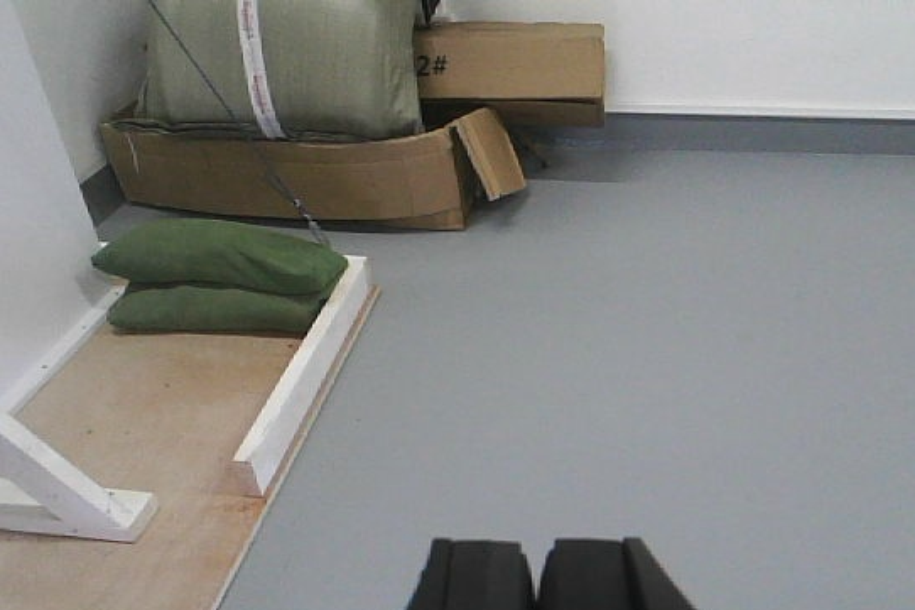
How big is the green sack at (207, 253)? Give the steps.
Physical size ≈ 47.7 cm
Edges: (106, 246), (347, 264)
Size in the image = √((347 - 106)² + (264 - 246)²) = 242 px
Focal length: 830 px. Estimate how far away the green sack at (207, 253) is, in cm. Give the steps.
Depth = focal length × physical size / size in the image = 830 × 47.7 / 242 = 163.6 cm
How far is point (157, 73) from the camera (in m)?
1.910
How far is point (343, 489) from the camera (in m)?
1.395
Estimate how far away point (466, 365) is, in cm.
166.8
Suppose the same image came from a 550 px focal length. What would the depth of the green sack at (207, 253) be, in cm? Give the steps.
Depth = focal length × physical size / size in the image = 550 × 47.7 / 242 = 108.4 cm
